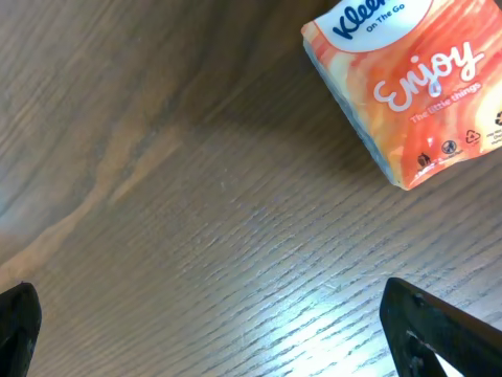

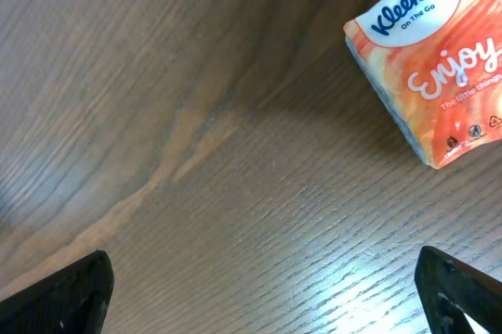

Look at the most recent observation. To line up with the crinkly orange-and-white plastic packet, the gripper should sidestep right.
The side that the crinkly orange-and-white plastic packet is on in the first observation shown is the right.
